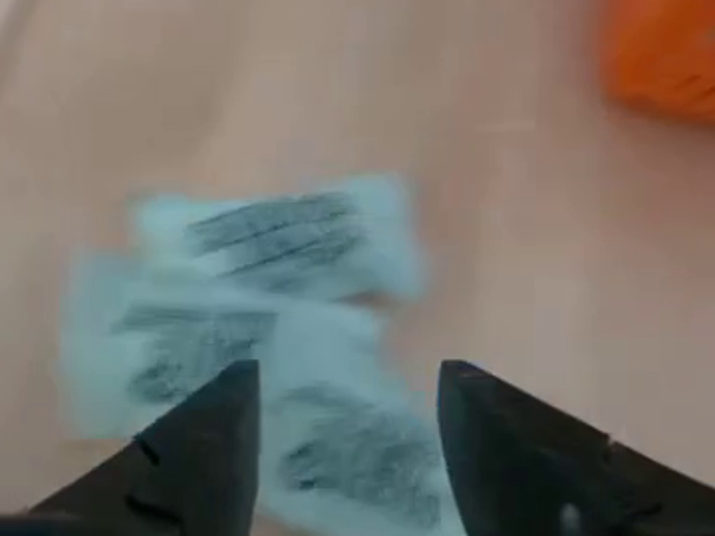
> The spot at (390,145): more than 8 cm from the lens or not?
Yep.
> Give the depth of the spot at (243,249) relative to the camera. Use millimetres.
~131 mm.
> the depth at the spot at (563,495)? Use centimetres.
~7.0 cm.
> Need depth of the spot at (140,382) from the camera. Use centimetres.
~12.1 cm.
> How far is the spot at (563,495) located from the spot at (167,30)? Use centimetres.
~13.0 cm.
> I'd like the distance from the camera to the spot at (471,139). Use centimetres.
~15.8 cm.
